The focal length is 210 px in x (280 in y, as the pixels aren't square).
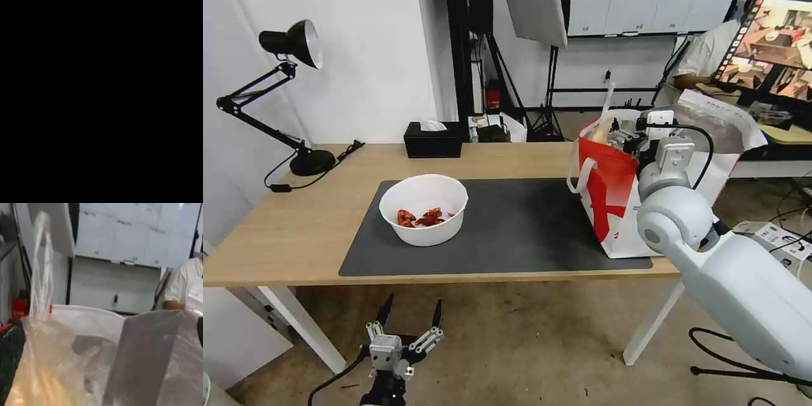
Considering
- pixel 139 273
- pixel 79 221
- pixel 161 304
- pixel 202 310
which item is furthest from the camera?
pixel 139 273

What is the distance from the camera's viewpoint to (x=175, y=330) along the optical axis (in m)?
0.288

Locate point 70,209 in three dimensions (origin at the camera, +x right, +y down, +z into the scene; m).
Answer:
(-0.219, -0.507, 1.534)

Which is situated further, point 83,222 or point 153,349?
point 83,222

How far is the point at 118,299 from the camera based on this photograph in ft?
10.229

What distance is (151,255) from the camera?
2885 millimetres

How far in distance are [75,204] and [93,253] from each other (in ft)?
3.621

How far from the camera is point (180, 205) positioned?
2.804 meters

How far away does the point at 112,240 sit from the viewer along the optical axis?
106.50 inches

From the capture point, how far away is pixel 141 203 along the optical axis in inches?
105.05

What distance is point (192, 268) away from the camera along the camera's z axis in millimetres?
1844

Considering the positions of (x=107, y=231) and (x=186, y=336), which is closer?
(x=186, y=336)

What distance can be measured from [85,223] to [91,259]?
33.1 centimetres

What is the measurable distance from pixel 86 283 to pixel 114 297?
44.9cm

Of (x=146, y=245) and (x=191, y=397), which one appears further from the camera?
(x=146, y=245)

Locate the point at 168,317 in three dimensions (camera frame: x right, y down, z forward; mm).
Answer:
(92, 14, 289)

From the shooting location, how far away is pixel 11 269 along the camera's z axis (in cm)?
224.5

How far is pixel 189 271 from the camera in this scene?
6.019 feet

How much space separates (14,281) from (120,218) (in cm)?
140.1

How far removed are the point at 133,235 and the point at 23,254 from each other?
54.57 inches

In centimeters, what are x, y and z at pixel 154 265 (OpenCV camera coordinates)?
(72.8, -39.7, 292.9)

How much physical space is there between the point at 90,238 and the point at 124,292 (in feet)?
2.732

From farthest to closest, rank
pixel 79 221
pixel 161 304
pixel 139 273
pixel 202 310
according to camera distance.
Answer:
pixel 139 273
pixel 79 221
pixel 161 304
pixel 202 310
